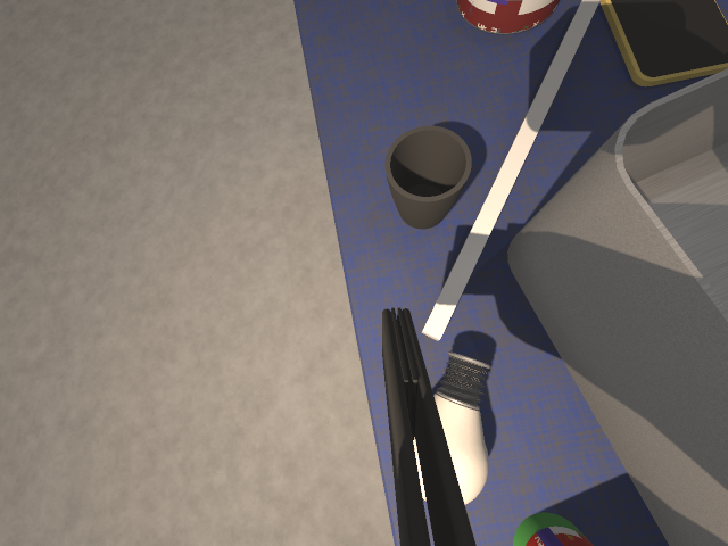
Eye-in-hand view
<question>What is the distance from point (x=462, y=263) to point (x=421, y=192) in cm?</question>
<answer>6.7cm.</answer>
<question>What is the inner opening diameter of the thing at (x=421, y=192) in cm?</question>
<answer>4.4cm.</answer>
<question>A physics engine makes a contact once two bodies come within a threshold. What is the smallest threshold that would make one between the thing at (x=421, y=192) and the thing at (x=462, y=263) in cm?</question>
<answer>1.8cm.</answer>
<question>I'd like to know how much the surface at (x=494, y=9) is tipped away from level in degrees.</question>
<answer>90°.</answer>
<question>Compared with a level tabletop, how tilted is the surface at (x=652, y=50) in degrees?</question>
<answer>0°.</answer>
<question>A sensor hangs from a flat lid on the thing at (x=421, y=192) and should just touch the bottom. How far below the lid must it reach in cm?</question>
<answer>5.4cm.</answer>
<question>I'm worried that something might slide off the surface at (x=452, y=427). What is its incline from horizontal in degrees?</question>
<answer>24°.</answer>
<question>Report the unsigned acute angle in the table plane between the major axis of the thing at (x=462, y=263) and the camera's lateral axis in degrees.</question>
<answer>62°.</answer>
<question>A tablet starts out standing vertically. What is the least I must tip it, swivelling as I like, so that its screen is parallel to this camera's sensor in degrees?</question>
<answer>74°.</answer>
